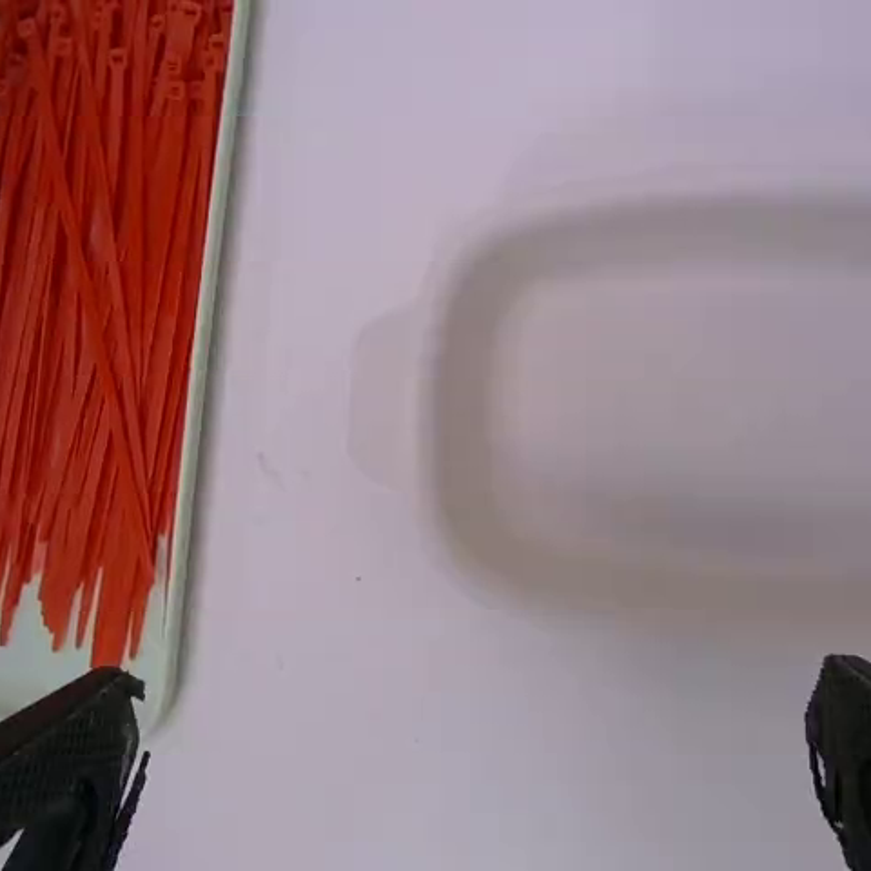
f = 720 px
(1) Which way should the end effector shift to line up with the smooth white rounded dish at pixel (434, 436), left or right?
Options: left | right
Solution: left
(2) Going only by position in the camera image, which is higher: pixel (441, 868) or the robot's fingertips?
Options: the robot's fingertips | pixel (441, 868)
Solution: the robot's fingertips
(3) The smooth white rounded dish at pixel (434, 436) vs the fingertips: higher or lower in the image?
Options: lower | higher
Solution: higher
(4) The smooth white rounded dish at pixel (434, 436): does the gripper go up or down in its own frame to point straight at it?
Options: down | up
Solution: down
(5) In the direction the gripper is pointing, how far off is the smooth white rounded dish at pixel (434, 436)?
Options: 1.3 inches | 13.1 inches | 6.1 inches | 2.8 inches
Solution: 6.1 inches
